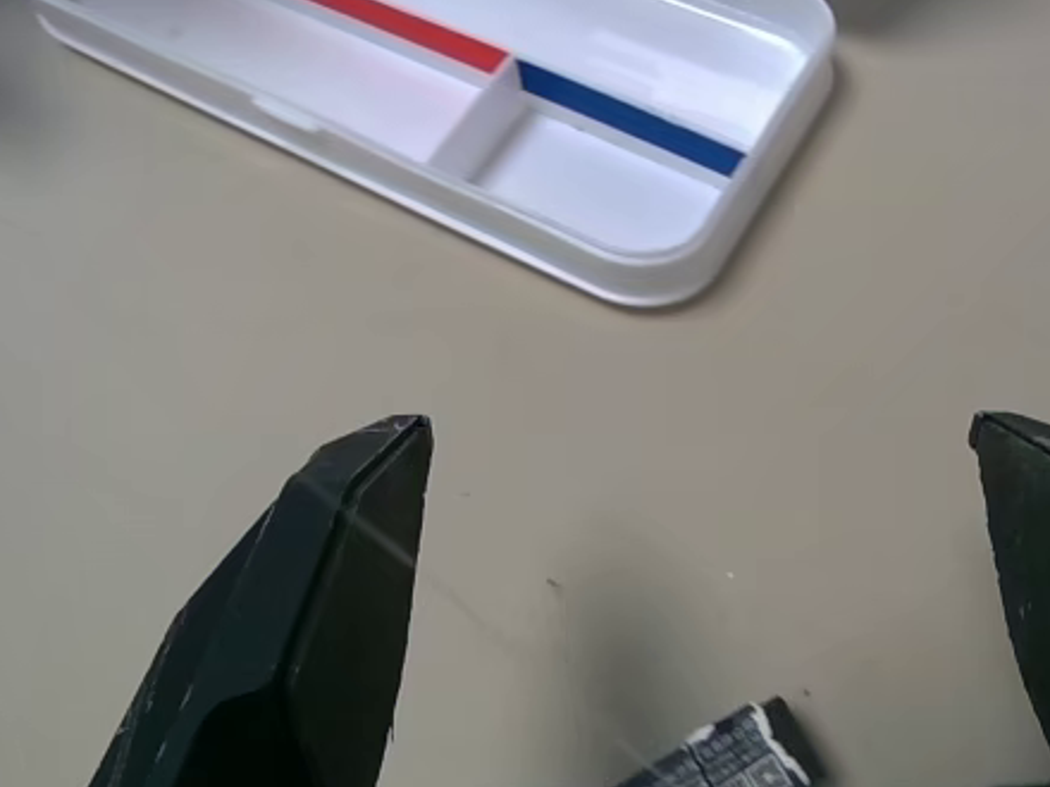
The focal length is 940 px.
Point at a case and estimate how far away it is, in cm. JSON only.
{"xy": [507, 25], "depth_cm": 22.8}
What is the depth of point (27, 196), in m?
0.221
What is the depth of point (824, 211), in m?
0.204
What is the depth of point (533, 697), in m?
0.165
